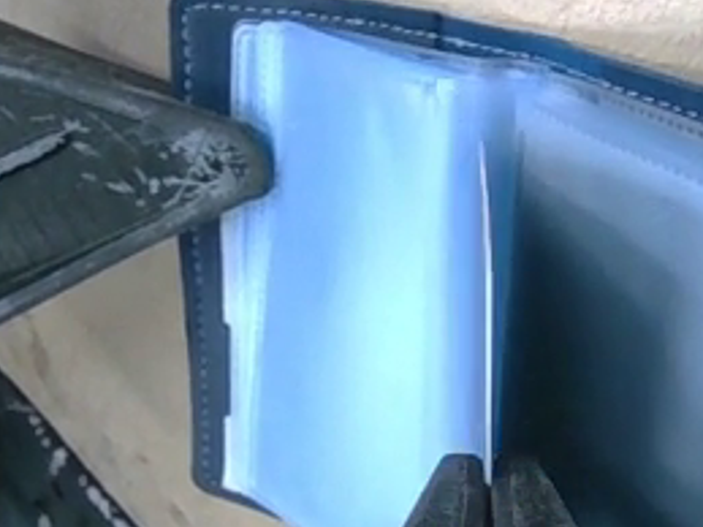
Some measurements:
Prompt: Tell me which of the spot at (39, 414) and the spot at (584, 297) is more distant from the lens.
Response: spot at (39, 414)

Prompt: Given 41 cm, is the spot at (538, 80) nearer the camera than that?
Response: Yep.

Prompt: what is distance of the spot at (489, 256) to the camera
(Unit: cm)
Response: 17.0

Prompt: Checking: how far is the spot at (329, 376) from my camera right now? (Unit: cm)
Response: 21.1

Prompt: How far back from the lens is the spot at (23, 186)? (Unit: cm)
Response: 21.7

